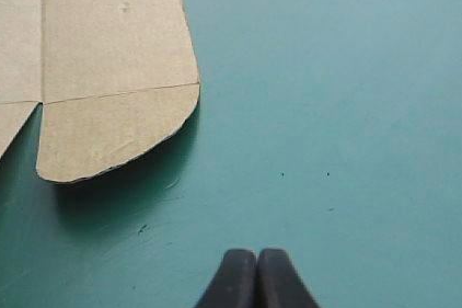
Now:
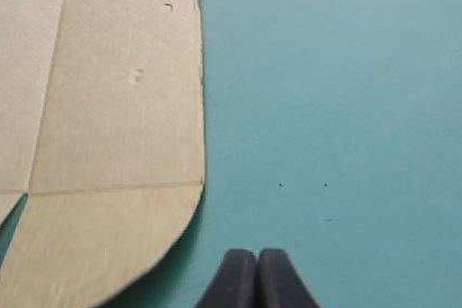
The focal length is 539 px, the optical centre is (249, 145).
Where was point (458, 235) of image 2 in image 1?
[460, 225]
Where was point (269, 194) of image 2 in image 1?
[271, 183]
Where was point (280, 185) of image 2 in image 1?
[282, 175]
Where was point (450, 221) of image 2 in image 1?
[452, 211]
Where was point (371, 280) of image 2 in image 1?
[373, 268]
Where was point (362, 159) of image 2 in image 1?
[365, 149]
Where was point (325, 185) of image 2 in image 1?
[327, 175]
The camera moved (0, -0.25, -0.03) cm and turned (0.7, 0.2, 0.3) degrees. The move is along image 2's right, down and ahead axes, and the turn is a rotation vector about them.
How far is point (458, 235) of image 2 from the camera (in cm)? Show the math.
Same point in image 1: (460, 225)
Lens distortion: small
With the camera's turn undone = (460, 225) rotated by (-0.7, -0.2, -0.3) degrees = (459, 231)
Disparity in y = 231 - 235 = -4 px, too small to triangulate
Depth by eye: about 28.6 cm
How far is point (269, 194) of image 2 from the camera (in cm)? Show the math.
Same point in image 1: (271, 183)
Lens distortion: small
With the camera's turn undone = (271, 183) rotated by (-0.7, -0.2, -0.3) degrees = (269, 190)
Disparity in y = 190 - 194 = -4 px, too small to triangulate
Depth by eye: about 30.0 cm
